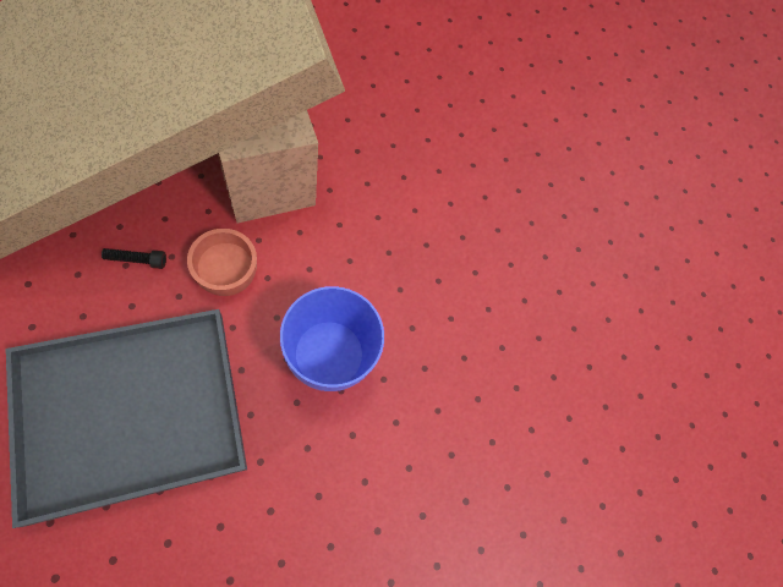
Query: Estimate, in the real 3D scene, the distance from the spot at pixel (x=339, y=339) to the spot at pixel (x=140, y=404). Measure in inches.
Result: 4 inches
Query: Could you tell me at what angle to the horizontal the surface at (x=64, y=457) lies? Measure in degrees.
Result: 0 deg
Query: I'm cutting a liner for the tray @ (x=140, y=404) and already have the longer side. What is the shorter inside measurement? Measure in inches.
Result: 3 inches
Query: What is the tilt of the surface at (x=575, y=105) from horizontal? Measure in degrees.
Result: 0 deg
